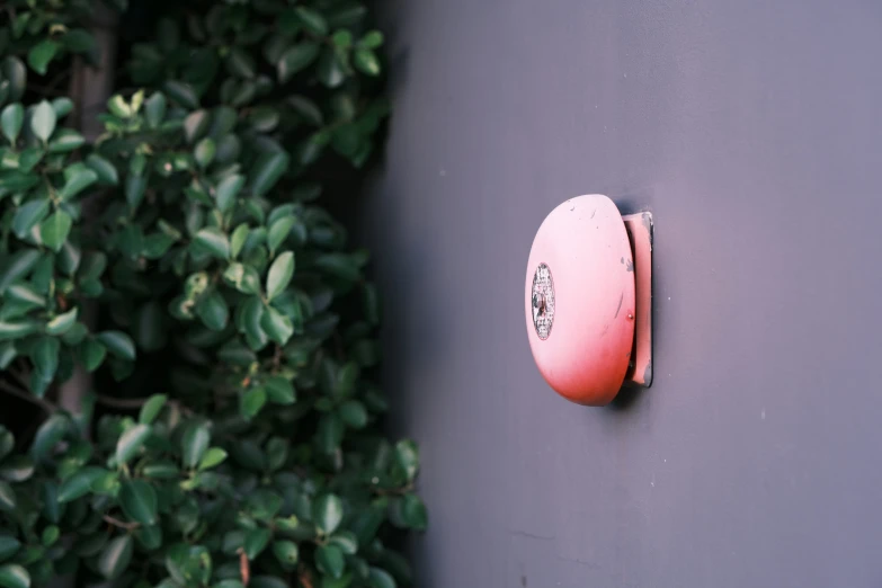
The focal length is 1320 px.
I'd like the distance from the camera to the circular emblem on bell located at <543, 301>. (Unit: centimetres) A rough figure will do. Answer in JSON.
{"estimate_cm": 95}
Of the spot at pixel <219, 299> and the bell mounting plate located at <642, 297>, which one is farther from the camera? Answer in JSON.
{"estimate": "spot at pixel <219, 299>"}
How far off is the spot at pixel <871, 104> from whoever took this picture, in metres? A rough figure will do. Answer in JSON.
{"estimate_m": 0.72}
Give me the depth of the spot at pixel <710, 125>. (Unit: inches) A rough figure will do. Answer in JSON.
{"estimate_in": 33}
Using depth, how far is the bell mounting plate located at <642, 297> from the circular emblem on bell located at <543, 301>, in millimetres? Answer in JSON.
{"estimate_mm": 80}
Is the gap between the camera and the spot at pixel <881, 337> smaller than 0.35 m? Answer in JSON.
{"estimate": false}
